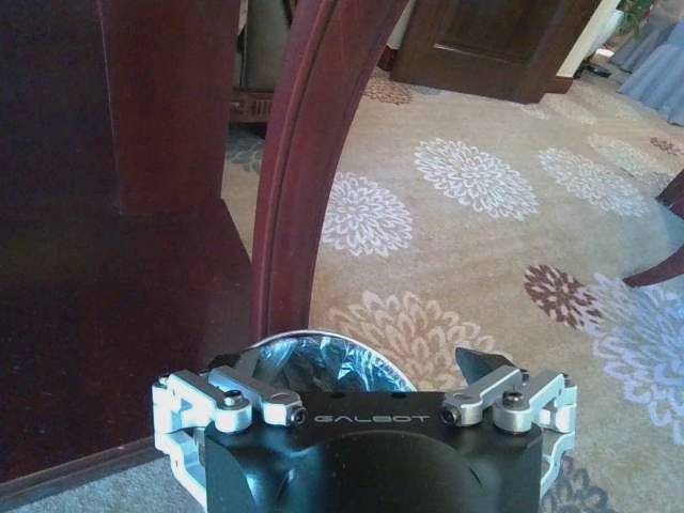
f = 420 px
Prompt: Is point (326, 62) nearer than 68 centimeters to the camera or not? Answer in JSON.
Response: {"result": true}

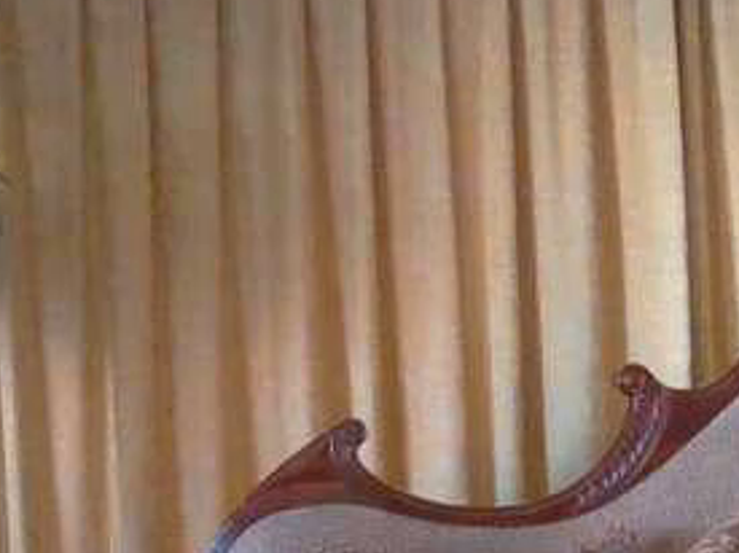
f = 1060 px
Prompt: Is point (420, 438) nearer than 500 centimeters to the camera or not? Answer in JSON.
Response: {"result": true}

